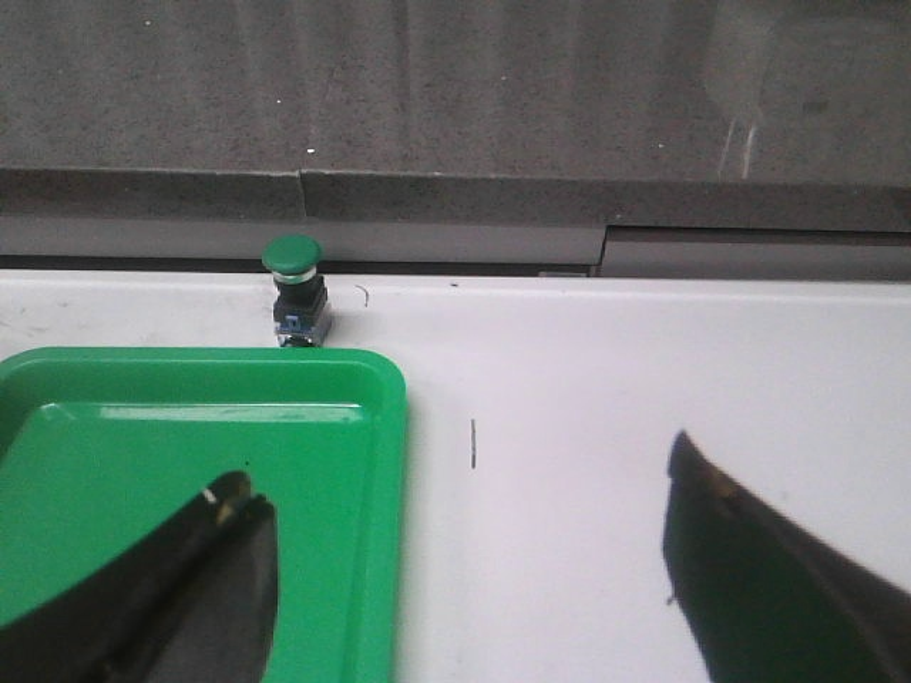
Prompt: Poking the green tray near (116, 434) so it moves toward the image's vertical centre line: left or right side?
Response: Left.

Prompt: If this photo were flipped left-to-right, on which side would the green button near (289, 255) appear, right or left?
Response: Right.

